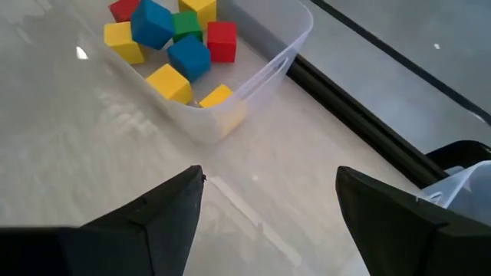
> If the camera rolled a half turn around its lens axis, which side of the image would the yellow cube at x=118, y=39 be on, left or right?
Right.
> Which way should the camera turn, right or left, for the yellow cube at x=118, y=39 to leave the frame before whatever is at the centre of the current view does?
Right.
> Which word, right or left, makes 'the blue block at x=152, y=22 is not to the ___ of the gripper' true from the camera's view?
Right.
